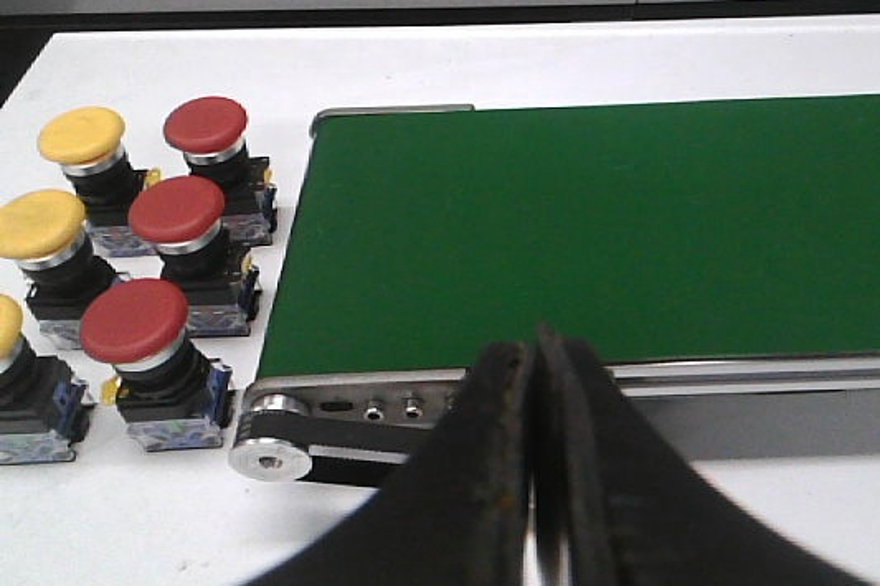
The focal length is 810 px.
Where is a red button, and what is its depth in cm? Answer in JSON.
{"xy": [141, 314], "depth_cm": 30.4}
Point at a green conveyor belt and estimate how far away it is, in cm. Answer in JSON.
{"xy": [849, 223], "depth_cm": 33.8}
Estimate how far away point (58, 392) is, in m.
0.33
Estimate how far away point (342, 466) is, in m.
0.29
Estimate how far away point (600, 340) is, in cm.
29.8
